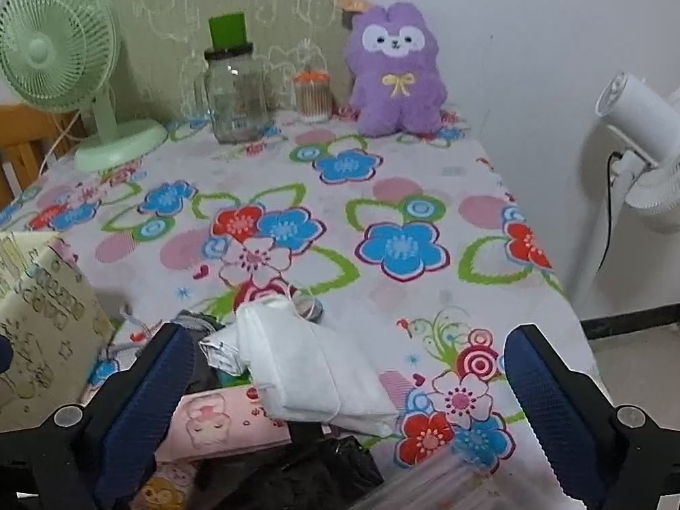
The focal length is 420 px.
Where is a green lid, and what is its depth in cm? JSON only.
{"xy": [225, 29], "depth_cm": 51.9}
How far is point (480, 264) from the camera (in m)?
0.334
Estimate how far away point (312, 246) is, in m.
0.371
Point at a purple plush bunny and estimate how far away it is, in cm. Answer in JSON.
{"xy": [399, 90], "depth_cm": 55.0}
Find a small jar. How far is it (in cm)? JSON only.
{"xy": [234, 81], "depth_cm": 54.8}
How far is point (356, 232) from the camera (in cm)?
38.5
